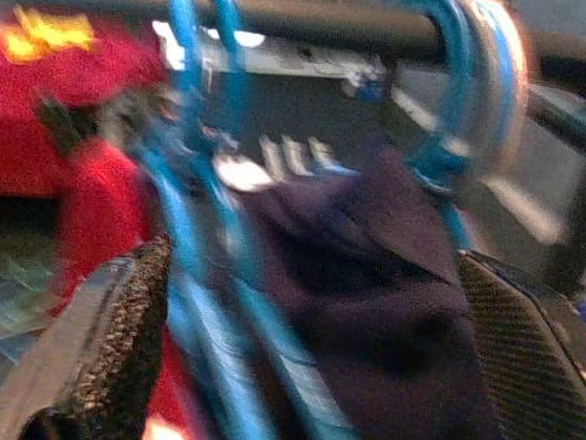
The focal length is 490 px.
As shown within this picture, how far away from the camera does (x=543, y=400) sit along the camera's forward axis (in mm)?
84

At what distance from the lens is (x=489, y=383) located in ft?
0.337

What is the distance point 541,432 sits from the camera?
85 millimetres

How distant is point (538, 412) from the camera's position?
86 mm

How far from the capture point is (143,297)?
0.088 m

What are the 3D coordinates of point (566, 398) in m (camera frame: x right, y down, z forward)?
(0.041, 0.027, 0.079)

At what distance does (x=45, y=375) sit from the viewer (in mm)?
67

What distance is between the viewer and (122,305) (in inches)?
3.19

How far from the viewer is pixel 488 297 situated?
10.5 centimetres

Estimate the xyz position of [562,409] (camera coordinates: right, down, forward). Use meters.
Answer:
(0.041, 0.029, 0.079)

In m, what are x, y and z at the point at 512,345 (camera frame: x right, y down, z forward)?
(0.040, 0.023, 0.093)

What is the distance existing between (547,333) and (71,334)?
76mm

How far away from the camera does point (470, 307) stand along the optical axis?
11.6 centimetres
